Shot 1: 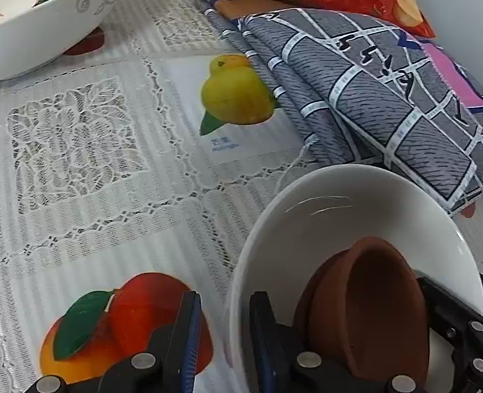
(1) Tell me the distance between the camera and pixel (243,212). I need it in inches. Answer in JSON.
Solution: {"answer_in": 6.6}
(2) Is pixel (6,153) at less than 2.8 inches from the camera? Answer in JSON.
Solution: {"answer": false}
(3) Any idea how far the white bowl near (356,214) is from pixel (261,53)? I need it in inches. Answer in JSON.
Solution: {"answer_in": 5.4}
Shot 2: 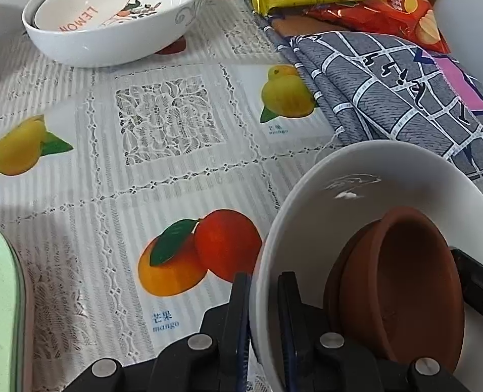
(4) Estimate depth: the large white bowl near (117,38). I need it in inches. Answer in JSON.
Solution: {"answer_in": 8.5}
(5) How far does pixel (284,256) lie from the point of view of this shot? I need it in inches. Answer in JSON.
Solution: {"answer_in": 4.6}
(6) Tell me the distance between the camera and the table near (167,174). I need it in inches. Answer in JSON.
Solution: {"answer_in": 8.8}
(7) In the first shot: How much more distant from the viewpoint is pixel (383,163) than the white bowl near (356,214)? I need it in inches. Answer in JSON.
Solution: {"answer_in": 1.2}
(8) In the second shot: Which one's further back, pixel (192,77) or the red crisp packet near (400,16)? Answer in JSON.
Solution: {"answer": "red crisp packet near (400,16)"}
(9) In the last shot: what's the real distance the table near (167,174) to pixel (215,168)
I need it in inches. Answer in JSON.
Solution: {"answer_in": 1.4}
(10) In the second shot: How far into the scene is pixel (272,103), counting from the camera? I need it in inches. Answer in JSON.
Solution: {"answer_in": 10.9}
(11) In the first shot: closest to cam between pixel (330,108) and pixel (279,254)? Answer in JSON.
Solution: {"answer": "pixel (279,254)"}
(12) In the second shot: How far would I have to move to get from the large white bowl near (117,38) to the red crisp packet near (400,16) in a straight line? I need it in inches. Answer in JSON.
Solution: {"answer_in": 13.4}
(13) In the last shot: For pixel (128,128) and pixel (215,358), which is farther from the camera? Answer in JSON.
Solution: {"answer": "pixel (128,128)"}
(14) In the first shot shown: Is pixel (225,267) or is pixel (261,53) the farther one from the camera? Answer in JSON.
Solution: {"answer": "pixel (261,53)"}
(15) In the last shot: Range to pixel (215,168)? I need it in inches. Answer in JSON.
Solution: {"answer_in": 9.1}
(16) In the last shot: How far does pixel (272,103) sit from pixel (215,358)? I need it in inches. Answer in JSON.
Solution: {"answer_in": 9.5}
